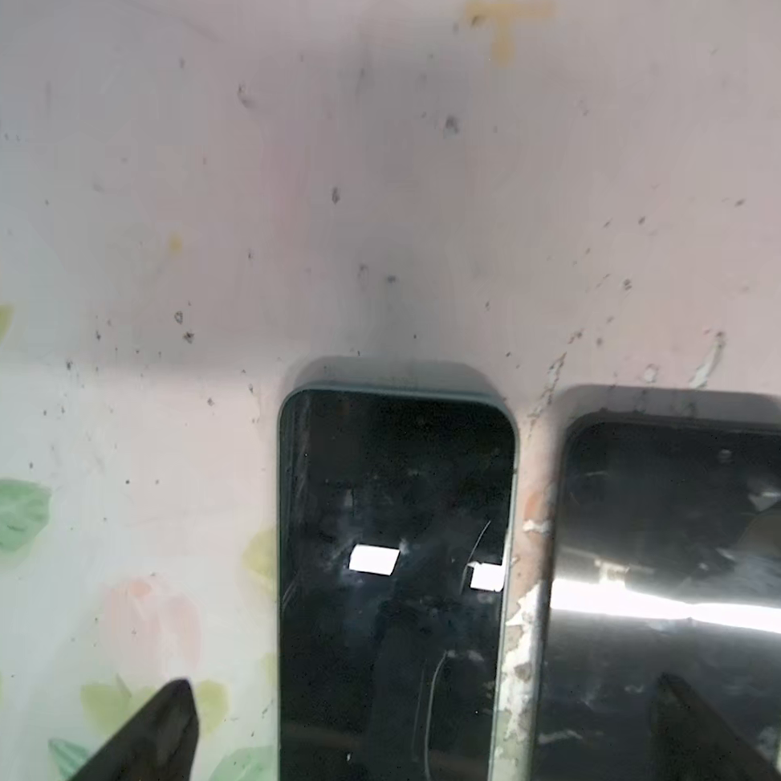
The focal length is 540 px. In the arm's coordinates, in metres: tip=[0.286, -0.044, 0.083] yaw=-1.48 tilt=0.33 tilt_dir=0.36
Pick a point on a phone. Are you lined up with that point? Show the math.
Phone: pixel (393, 466)
Going straight down, the gripper lands at: (434, 534)
Offset right in the image ≈ -0.011 m
Offset up in the image ≈ 0.019 m
Image right, in the arm's axes = (cos(yaw), sin(yaw)) = (cos(-1.48), sin(-1.48)) = (0.091, -0.996)
Image up, in the arm's axes = (-sin(yaw), cos(yaw)) = (0.996, 0.091)
Move = offset right × image right + offset up × image up = -0.011 × (0.091, -0.996) + 0.019 × (0.996, 0.091) = (0.018, 0.013) m
New position = tip + move = (0.286, -0.044) + (0.018, 0.013) = (0.304, -0.031) m
Distance to move = √(0.018² + 0.013²) = 0.022 m
Lined up (within 0.02 m)? 0.022 ≥ 0.02, so no
